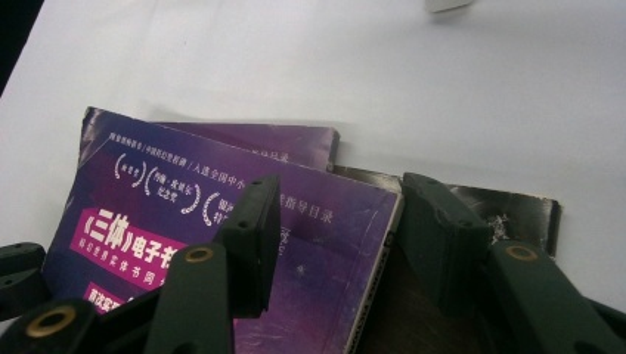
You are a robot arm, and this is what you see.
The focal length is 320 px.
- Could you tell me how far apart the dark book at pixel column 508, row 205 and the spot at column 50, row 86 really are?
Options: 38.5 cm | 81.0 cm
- 38.5 cm
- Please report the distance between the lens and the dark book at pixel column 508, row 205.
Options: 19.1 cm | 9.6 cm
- 9.6 cm
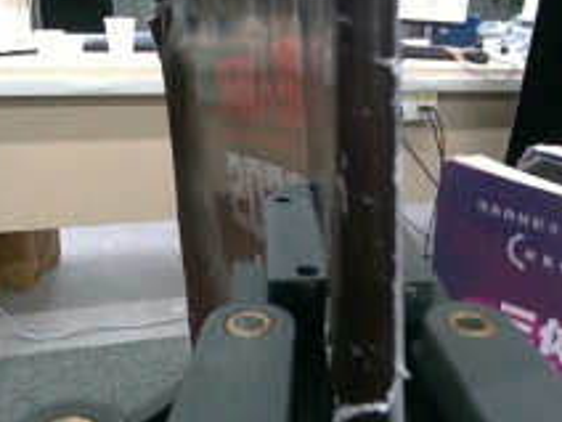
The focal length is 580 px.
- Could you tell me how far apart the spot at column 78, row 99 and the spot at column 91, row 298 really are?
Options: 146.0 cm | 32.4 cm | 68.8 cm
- 68.8 cm
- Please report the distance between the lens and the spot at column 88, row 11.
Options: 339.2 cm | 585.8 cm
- 339.2 cm
